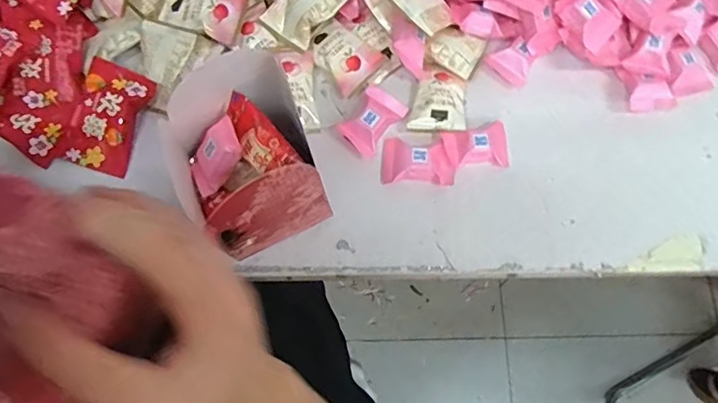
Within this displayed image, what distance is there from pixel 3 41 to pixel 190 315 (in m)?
0.30

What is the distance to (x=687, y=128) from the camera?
0.42 m

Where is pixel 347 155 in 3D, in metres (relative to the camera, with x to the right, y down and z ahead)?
(-0.009, -0.035, 0.399)

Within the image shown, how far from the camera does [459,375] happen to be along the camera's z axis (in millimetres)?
1031

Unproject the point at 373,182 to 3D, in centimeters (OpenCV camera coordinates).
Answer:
(1.1, -1.4, 39.4)

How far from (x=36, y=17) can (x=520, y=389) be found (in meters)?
1.00

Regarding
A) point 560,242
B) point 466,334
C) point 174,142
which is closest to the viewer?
point 174,142

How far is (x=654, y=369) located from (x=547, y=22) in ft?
2.98

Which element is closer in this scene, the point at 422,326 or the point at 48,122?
the point at 48,122

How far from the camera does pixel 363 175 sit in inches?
15.56

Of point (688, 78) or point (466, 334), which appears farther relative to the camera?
point (466, 334)

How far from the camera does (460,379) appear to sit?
102.8cm

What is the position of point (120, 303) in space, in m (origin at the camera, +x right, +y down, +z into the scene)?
(-0.085, 0.037, 0.186)

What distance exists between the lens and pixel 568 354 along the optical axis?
1.04 m

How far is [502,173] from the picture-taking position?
0.40 meters

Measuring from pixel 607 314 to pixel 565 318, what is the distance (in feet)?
0.27

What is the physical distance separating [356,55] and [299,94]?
0.06m

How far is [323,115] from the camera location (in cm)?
41.1

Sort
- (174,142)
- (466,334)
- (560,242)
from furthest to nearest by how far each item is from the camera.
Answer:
(466,334) > (560,242) > (174,142)

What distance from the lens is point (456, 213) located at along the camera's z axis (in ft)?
1.28

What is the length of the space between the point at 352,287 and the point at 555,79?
728 mm

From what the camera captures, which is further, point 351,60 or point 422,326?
point 422,326

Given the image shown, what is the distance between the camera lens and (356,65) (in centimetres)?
40.9
